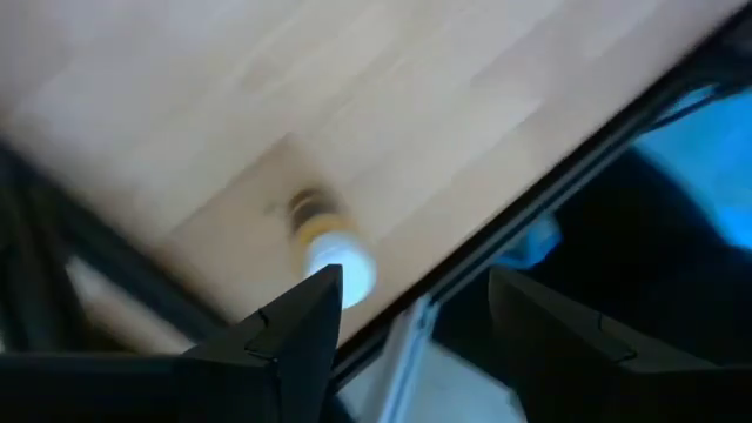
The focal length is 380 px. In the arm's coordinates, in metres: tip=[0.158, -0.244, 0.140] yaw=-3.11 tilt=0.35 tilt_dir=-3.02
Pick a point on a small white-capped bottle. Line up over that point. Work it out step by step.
Small white-capped bottle: pixel (329, 249)
Where the gripper would land: (316, 176)
Gap right in the image ≈ -0.013 m (measured in the arm's xy plane; from this camera angle, the point appears right of the landing spot)
Gap up in the image ≈ -0.011 m
Image right, in the arm's axes = (cos(yaw), sin(yaw)) = (cos(-3.11), sin(-3.11)) = (-1.000, -0.032)
Image up, in the arm's axes = (-sin(yaw), cos(yaw)) = (0.032, -1.000)
Move = gap right × image right + gap up × image up = -0.013 × (-1.000, -0.032) + (-0.011) × (0.032, -1.000) = (0.013, 0.011) m
Goal = tip + move = (0.158, -0.244) + (0.013, 0.011) = (0.171, -0.233) m
Distance to move = √(0.013² + 0.011²) = 0.017 m
Lined up to begin with (within 0.02 m)? 0.017 < 0.02, so yes
